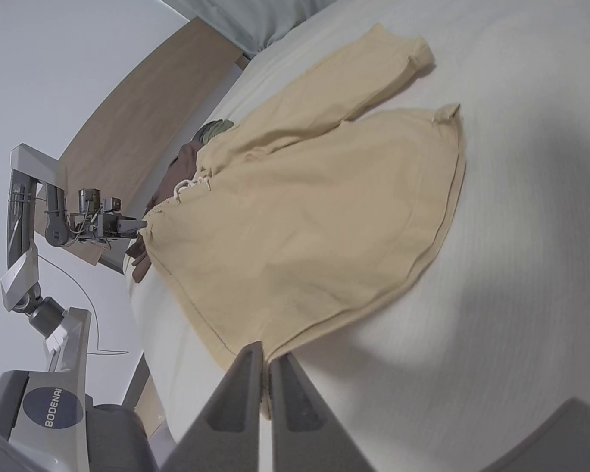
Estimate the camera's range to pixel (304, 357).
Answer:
about 13 cm
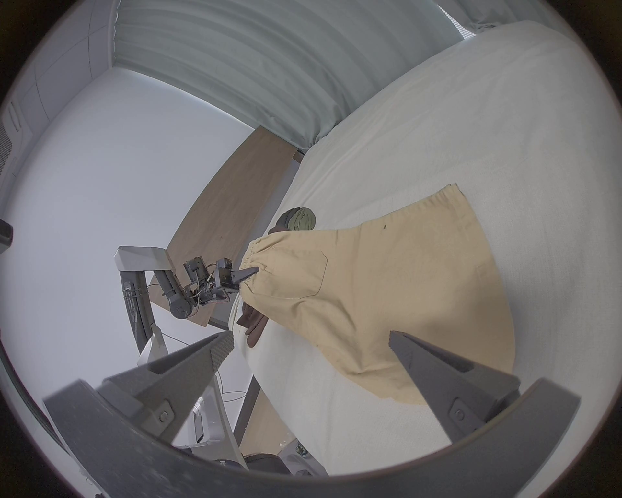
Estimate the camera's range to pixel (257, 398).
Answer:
about 92 cm
